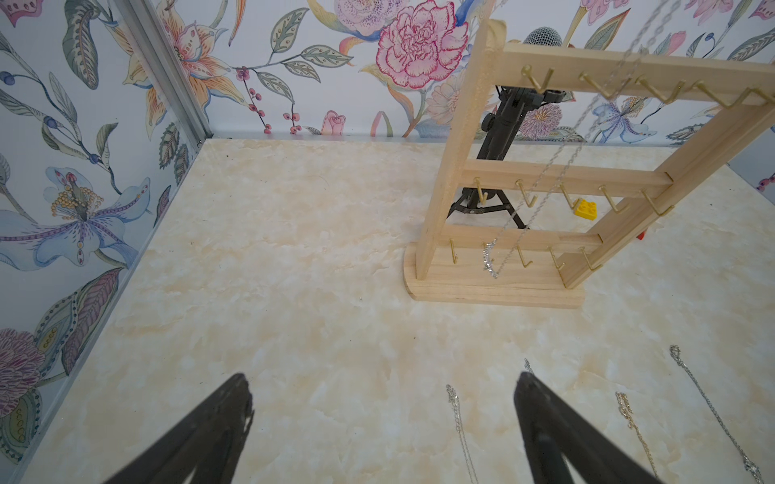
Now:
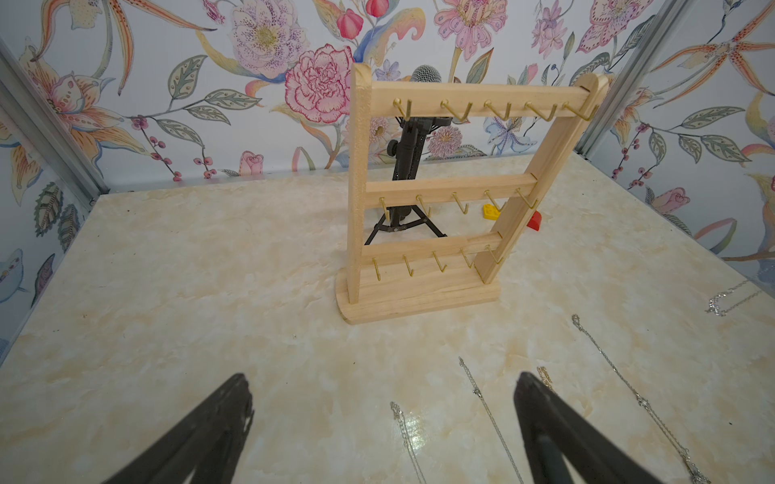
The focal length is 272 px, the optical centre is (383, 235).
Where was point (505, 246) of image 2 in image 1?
[605, 252]
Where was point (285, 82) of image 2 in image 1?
[378, 41]
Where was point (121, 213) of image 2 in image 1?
[221, 157]
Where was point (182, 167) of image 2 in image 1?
[272, 120]
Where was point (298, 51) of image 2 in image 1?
[398, 6]
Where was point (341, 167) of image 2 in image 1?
[419, 137]
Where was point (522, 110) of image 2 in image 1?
[688, 91]
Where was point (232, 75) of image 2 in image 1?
[329, 30]
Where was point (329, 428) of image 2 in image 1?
[385, 392]
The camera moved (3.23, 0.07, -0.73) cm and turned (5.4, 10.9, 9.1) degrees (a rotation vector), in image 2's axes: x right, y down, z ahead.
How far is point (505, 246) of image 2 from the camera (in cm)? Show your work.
In image 1: (605, 252)
Lens distortion: small
With the camera's turn undone = (605, 252) rotated by (-5.4, -10.9, -9.1) degrees = (532, 247)
Parallax in x = 532 - 505 = 27 px
Pixels from centre = 532 - 383 = 149 px
Depth = (focal length * move right - pixels from centre * move ahead) / parallax = (272 * 3.23 - 149 * (-0.73)) / 27 = (878.56 - (-108.77)) / 27 = 987.33 / 27 = 36.6 cm
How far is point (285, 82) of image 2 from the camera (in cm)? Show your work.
In image 1: (378, 41)
Lens distortion: small, but non-square pixels can throw off triangulation
Depth by eye ≈ 48.9 cm
